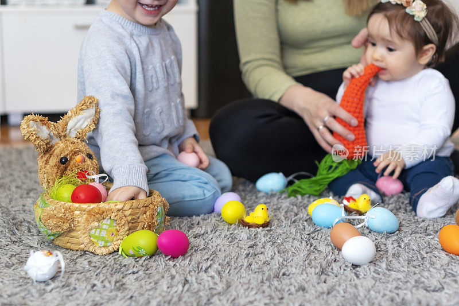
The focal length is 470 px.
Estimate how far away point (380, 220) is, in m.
0.93
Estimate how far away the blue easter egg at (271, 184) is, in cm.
123.8
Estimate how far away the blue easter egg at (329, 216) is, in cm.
95.5
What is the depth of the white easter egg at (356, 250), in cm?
77.4
